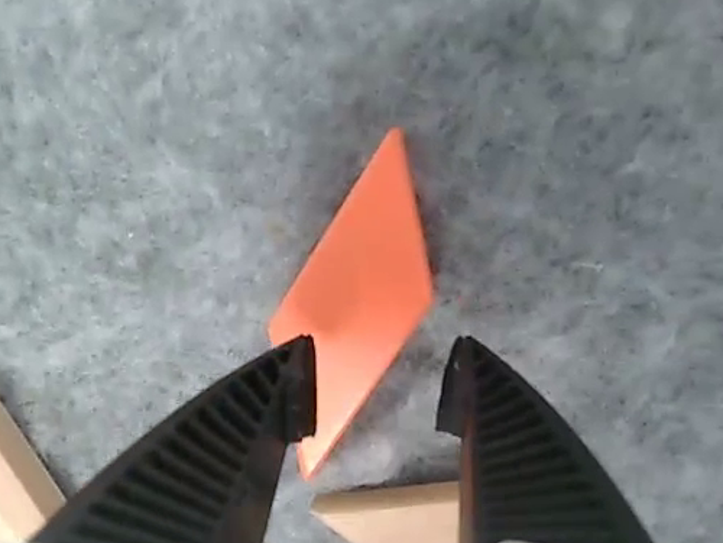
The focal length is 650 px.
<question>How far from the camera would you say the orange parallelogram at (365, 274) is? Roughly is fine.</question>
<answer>13 cm.</answer>
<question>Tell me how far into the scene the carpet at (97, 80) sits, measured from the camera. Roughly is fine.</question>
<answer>15 cm.</answer>
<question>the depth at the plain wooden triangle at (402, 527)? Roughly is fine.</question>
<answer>14 cm.</answer>
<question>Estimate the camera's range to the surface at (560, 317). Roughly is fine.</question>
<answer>14 cm.</answer>
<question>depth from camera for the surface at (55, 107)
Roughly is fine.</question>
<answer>15 cm.</answer>
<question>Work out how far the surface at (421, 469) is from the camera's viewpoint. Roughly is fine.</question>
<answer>15 cm.</answer>
